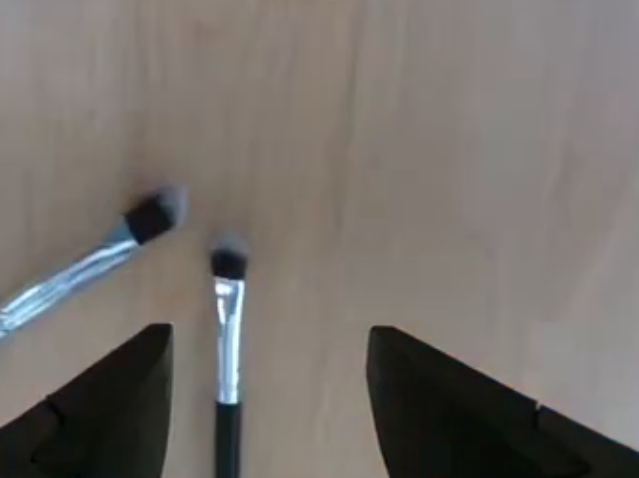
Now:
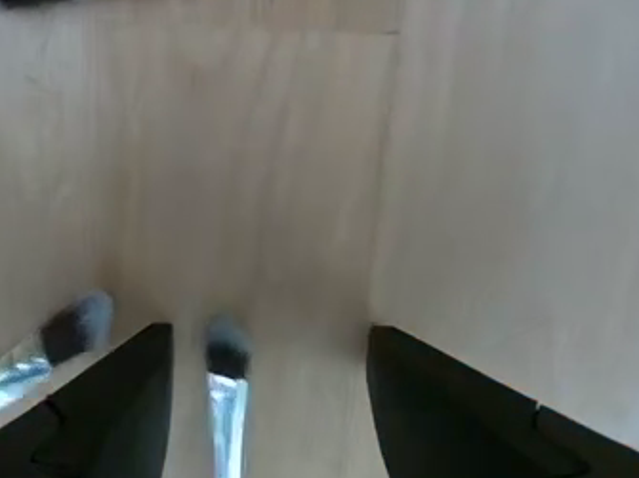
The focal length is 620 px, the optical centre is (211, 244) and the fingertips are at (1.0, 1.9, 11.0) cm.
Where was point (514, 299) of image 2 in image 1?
[454, 219]
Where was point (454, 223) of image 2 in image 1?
[409, 152]
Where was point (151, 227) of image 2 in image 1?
[168, 154]
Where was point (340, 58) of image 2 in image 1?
[317, 14]
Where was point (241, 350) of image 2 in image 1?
[239, 253]
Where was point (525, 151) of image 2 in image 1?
[464, 93]
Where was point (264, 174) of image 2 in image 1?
[258, 107]
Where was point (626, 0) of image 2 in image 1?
out of view
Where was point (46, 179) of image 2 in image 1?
[82, 115]
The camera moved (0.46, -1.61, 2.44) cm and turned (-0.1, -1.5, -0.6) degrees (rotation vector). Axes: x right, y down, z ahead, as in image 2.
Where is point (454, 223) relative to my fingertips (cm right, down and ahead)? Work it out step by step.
Same point in image 1: (409, 152)
Lens distortion: small
With the camera's turn undone = (409, 152) rotated by (0.1, 1.5, 0.6) degrees = (428, 152)
Parallax in y = 152 - 223 = -71 px
Pixels from centre = 152 - 244 = -92 px
Depth = (focal length · move down - pixels from centre · move ahead) / parallax = (620 · (-1.61) - (-92) · 2.44) / (-71) = (-998.2 - (-224.48)) / (-71) = -773.72 / (-71) = 10.9 cm
Right of the camera = (x - centre x) · depth / focal length = (454 - 211) · 10.9 / 620 = 4.3 cm
Down from the camera = (y - centre y) · depth / focal length = (223 - 244) · 10.9 / 620 = -0.4 cm
Offset = (right, down, depth) - fingertips = (4.3, -0.4, 10.9) - (1.0, 1.9, 11.0) = (3.3, -2.3, -0.1) cm
Between the fingers? no
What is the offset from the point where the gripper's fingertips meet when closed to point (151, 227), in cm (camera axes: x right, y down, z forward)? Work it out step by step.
Same point in image 1: (168, 154)
Lens distortion: small
With the camera's turn undone = (168, 154) rotated by (0.1, 1.5, 0.6) degrees = (185, 153)
Parallax in y = 153 - 227 = -74 px
Pixels from centre = 153 - 244 = -91 px
Depth = (focal length · move down - pixels from centre · move ahead) / parallax = (620 · (-1.61) - (-91) · 2.44) / (-74) = (-998.2 - (-222.04)) / (-74) = -776.16 / (-74) = 10.5 cm
Right of the camera = (x - centre x) · depth / focal length = (151 - 211) · 10.5 / 620 = -1.0 cm
Down from the camera = (y - centre y) · depth / focal length = (227 - 244) · 10.5 / 620 = -0.3 cm
Offset = (right, down, depth) - fingertips = (-1.0, -0.3, 10.5) - (1.0, 1.9, 11.0) = (-2.0, -2.2, -0.5) cm
Between the fingers? no
